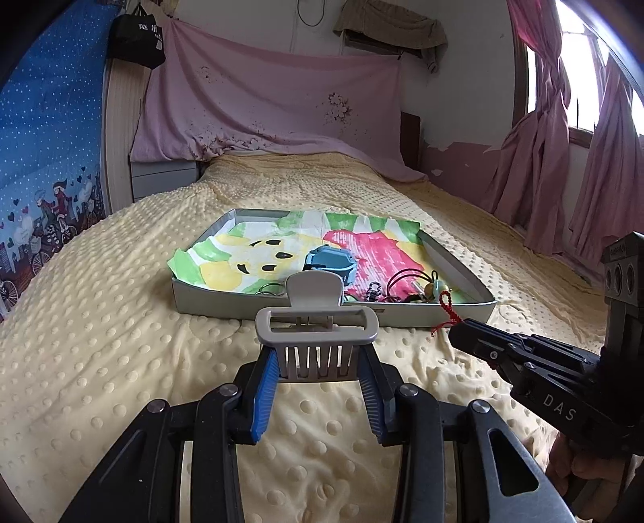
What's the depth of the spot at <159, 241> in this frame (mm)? 312
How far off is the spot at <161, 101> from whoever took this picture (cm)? 92.8
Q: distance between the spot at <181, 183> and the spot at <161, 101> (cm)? 57.6
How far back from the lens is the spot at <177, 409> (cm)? 6.8
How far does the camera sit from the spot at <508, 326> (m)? 0.249
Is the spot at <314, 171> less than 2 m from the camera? Yes.
